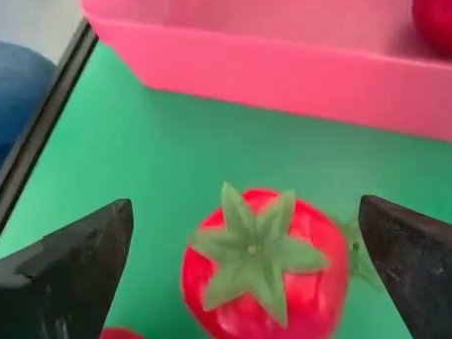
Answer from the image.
What is the lateral distance, with direction, from the gripper tips to the pink plastic tray at 309,72? A rough figure will do.
Answer: Right: 4cm
In this wrist-cam shot, should you move up or down to point straight at the red green-topped strawberry at 262,263?
Answer: Down
Given the gripper's current pointing direction, how far ahead of the fingertips is the pink plastic tray at 309,72? A rough figure will do.
Answer: 6cm
For the hand to aim right at the pink plastic tray at 309,72, up or down according to its camera?
Answer: Up
